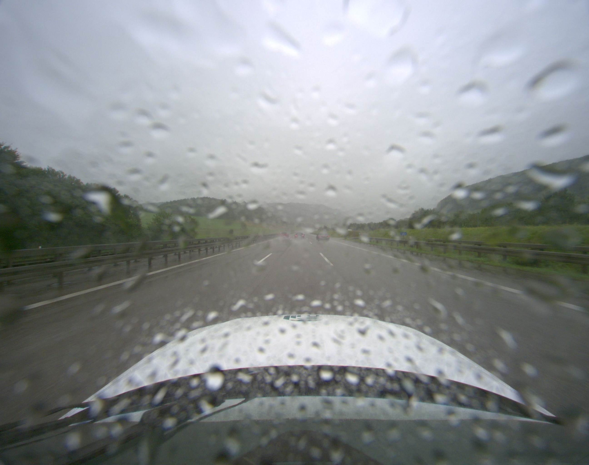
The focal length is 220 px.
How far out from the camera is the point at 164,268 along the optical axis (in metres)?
9.45

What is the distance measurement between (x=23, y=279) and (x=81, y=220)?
1270 inches

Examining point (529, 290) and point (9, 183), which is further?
point (9, 183)

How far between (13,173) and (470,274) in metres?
37.8

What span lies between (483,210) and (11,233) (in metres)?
70.8

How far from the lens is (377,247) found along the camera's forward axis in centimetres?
1977

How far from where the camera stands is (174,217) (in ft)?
190

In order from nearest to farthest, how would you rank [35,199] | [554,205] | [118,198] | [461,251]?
[461,251] < [35,199] < [554,205] < [118,198]

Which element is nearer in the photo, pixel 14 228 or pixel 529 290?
pixel 529 290

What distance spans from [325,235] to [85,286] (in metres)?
28.8

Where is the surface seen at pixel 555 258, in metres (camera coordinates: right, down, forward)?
(8.69, 0.89, 7.44)

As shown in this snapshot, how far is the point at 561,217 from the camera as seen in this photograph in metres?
38.8

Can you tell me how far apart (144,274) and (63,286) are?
6.79 feet

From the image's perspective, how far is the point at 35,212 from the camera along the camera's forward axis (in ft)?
86.8

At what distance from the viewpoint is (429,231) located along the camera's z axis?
21164 mm

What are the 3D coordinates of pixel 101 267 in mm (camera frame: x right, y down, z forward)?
(-7309, 1323, 8172)

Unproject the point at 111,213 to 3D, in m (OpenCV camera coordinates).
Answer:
(-33.84, -3.23, 39.77)

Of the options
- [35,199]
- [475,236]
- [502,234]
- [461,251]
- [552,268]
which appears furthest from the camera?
[35,199]

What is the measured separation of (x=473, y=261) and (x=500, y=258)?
41.1 inches

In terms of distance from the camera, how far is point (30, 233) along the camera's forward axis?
24.7 meters

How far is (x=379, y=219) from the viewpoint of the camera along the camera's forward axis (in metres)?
19.7

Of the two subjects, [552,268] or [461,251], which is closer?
[552,268]

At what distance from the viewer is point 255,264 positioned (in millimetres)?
10621
